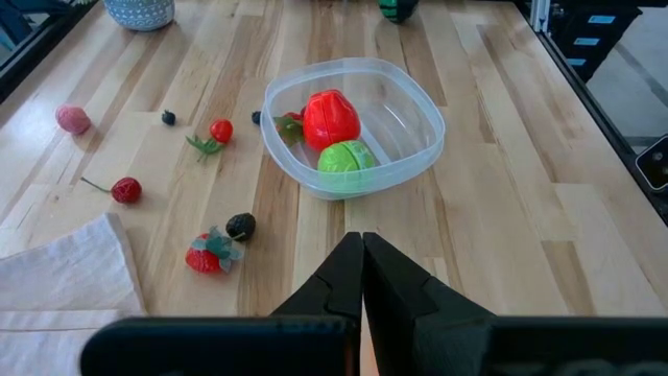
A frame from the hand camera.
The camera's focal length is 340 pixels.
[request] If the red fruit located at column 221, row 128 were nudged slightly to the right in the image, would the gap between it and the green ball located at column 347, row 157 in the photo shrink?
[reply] yes
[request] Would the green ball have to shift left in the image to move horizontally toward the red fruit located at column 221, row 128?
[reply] yes
